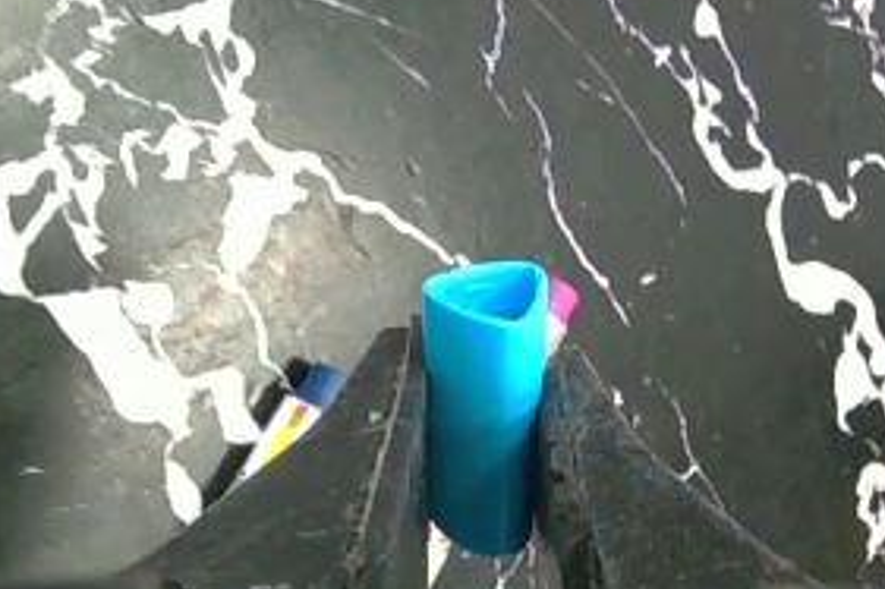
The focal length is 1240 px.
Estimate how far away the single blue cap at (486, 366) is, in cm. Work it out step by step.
True size ≈ 3.1 cm
Opposite edges: (486, 263), (486, 552)
Size in pixels = 552 − 263 = 289 px
Distance from the camera = focal length × true size / size in pixels = 1240 × 3.1 / 289 = 13.3 cm
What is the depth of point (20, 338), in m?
0.188
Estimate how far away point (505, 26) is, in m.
0.238
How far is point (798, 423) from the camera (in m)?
0.289
